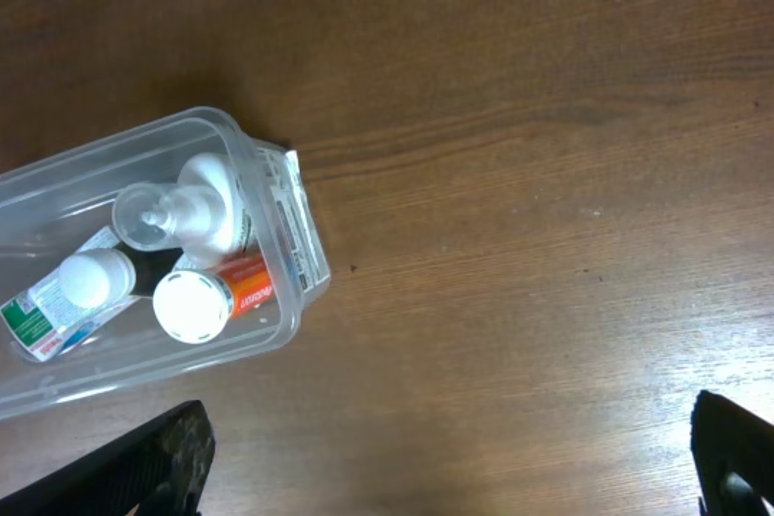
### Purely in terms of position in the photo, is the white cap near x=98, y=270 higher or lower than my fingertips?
higher

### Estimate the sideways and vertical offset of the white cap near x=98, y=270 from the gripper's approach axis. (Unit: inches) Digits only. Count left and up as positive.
(6.9, -1.4)

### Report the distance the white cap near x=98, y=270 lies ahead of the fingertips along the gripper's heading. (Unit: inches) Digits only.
5.6

